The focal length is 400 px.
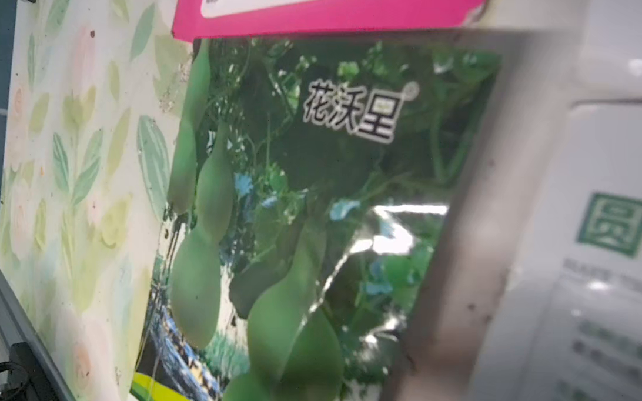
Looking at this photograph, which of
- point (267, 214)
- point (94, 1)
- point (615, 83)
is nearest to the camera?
point (615, 83)

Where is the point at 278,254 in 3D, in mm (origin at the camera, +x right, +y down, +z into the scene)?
(-13, 15, 115)

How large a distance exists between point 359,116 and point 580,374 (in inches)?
2.57

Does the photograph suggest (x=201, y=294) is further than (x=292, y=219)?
Yes

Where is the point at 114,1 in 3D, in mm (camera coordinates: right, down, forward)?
(-108, -97, 197)

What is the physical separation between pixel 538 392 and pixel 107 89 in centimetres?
21.3

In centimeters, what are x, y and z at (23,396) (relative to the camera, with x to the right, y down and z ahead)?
(-20.0, 12.3, 23.2)

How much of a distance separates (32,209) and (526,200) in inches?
12.74

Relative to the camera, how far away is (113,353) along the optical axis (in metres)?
0.18

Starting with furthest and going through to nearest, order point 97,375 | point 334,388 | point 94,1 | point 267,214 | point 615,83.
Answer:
point 94,1
point 97,375
point 267,214
point 334,388
point 615,83

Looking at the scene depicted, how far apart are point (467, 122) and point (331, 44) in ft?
0.14

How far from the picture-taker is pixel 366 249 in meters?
0.10

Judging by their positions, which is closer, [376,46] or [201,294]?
[376,46]

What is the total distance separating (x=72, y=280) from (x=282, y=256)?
0.18 m

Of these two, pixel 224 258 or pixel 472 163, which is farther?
pixel 224 258

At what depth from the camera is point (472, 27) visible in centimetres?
8.9

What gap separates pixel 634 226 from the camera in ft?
0.24

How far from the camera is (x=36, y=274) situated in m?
0.26

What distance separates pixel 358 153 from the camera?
0.336 feet

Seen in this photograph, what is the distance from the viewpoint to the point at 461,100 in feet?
0.29

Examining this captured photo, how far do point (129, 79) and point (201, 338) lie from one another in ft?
0.41

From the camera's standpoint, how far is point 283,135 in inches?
4.63

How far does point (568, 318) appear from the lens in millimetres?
77
